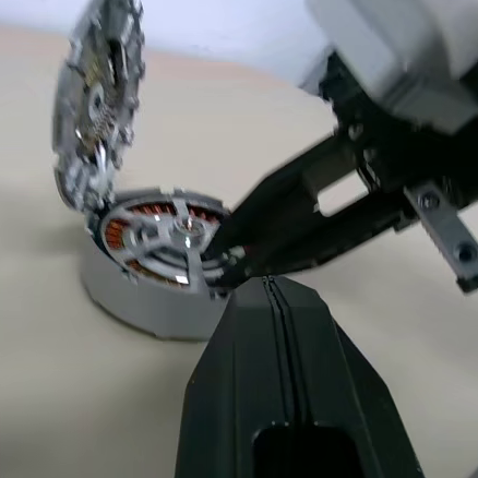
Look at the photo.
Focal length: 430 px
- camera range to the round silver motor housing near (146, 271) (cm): 18
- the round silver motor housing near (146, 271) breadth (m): 0.06
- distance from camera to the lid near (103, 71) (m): 0.15
